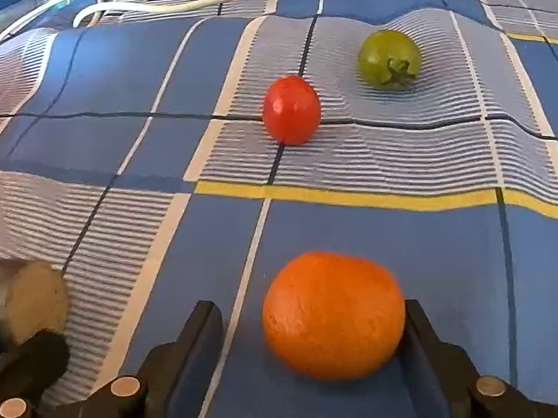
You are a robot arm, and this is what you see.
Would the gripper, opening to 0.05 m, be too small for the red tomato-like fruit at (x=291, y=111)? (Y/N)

N

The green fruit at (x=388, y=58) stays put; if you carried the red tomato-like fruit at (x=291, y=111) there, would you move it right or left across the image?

right

